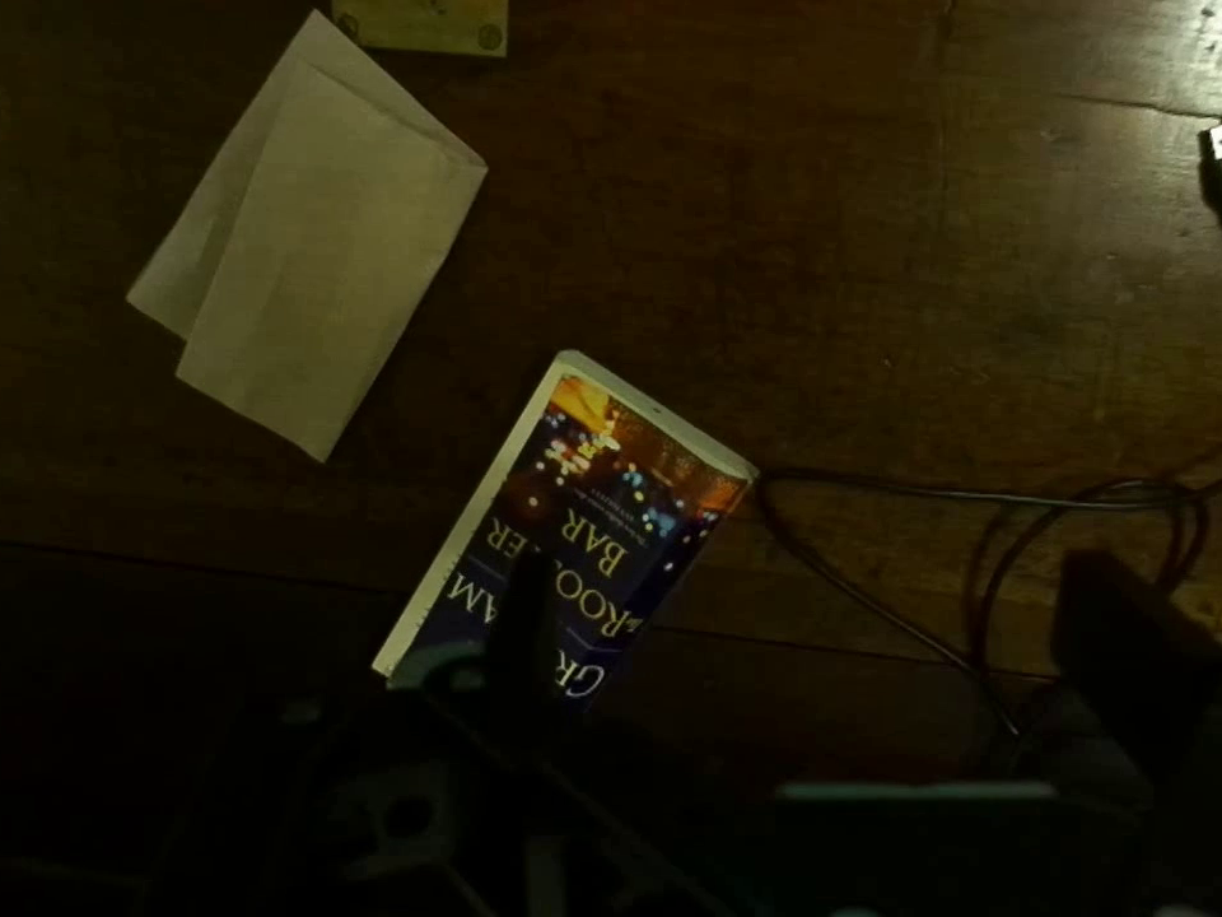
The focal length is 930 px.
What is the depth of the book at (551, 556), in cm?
43.9
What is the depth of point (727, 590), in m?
0.46
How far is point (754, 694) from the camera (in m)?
0.48
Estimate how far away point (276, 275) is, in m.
0.44
